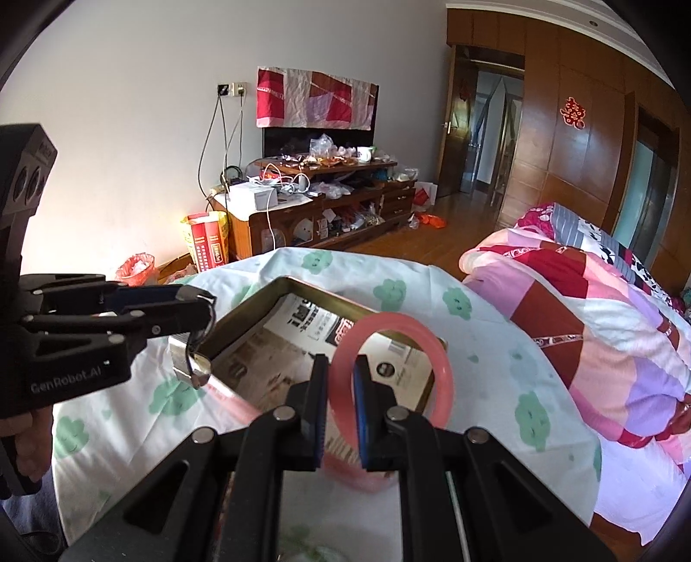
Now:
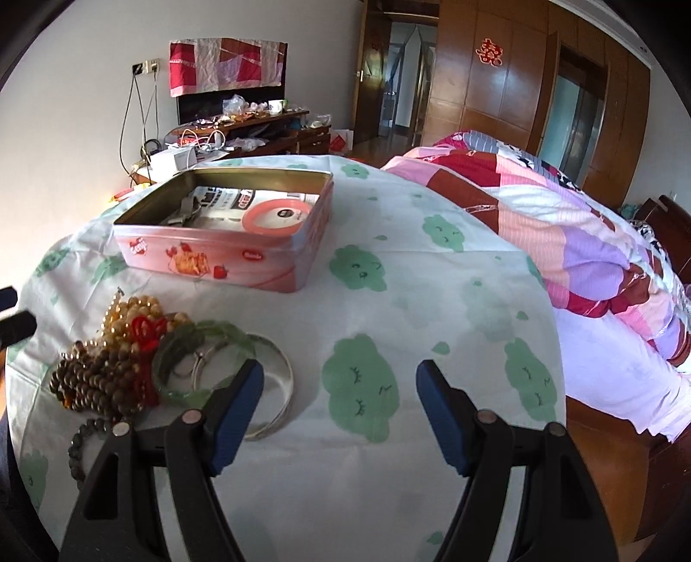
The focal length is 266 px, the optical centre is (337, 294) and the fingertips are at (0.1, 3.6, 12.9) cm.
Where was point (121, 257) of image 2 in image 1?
[184, 383]
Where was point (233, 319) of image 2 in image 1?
[313, 522]
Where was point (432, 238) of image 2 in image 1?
[520, 430]
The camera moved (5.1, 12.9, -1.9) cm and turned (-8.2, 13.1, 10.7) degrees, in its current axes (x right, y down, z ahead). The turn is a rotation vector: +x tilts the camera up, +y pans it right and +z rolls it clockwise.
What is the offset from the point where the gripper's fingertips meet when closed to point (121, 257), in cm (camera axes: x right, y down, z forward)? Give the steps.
In image 1: (184, 383)
Lens distortion: too large to triangulate
Depth by eye ~ 21.2 cm
Right of the camera ~ -23.2 cm
Down from the camera ~ -4.0 cm
Offset = (right, down, depth) - fingertips = (-23.2, -4.0, 21.2) - (0.1, 3.6, 12.9) = (-23.3, -7.6, 8.3) cm
Between the fingers? no
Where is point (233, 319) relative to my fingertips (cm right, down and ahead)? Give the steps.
In image 1: (313, 522)
Lens distortion: too large to triangulate
Depth by eye ~ 17.3 cm
Right of the camera ~ -7.2 cm
Down from the camera ~ 1.7 cm
Offset = (right, down, depth) - fingertips = (-7.2, 1.7, 17.3) - (0.1, 3.6, 12.9) = (-7.3, -1.9, 4.4) cm
Between the fingers? no
